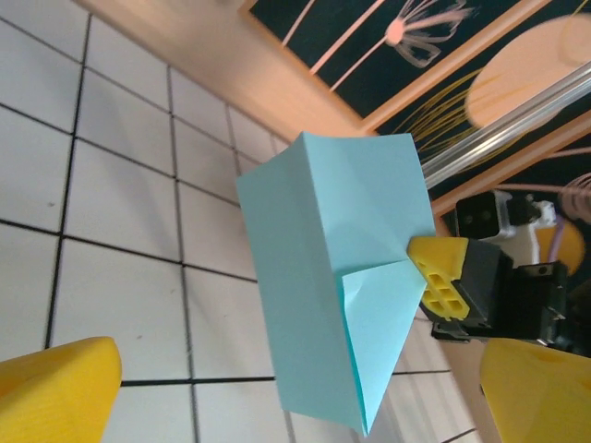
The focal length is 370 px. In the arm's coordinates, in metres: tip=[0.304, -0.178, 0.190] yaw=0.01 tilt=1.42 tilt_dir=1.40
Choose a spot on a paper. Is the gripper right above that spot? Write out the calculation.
Paper: at (335, 208)
Going straight down, the gripper lands: below the image
Error right in the image ≈ 0.062 m
Error up in the image ≈ 0.142 m
Image right, in the arm's axes = (cos(yaw), sin(yaw)) = (cos(0.01), sin(0.01)) = (1.000, 0.010)
Image up, in the arm's axes = (-sin(yaw), cos(yaw)) = (-0.010, 1.000)
Move = error right × image right + error up × image up = 0.062 × (1.000, 0.010) + 0.142 × (-0.010, 1.000) = (0.061, 0.143) m
Goal = tip + move = (0.304, -0.178) + (0.061, 0.143) = (0.365, -0.035) m
Distance to move = √(0.061² + 0.143²) = 0.155 m
Lined up (within 0.02 m)? 0.155 ≥ 0.02, so no
